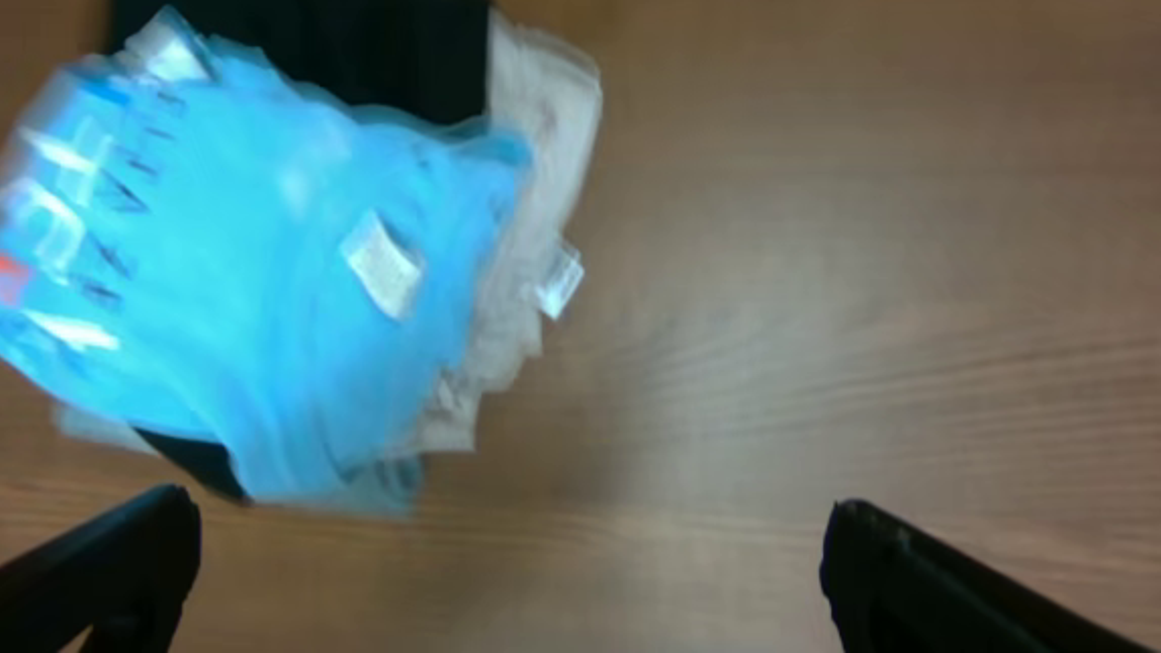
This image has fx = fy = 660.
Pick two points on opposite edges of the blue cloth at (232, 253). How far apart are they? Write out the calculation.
Actual span ≈ 17.8 cm
Edge pixels: (144, 426), (316, 90)
Span in the image = √((316 − 144)² + (426 − 90)²) = 377 px
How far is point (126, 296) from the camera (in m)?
0.273
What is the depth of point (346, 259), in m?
0.282
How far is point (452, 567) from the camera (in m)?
0.391
